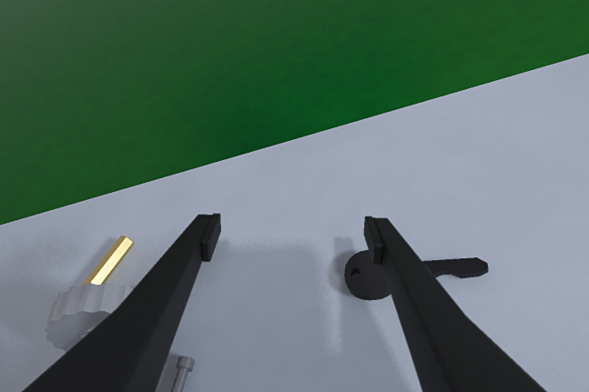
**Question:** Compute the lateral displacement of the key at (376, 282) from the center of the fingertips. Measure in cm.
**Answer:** right 3.0 cm

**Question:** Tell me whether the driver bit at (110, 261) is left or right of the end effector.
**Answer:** left

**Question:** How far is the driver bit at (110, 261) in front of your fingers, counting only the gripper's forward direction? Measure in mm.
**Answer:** roughly 61 mm

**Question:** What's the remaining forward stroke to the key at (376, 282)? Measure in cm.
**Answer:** roughly 2.1 cm

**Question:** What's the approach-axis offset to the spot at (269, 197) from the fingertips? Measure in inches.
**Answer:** roughly 3.0 in

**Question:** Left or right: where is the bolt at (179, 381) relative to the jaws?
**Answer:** left

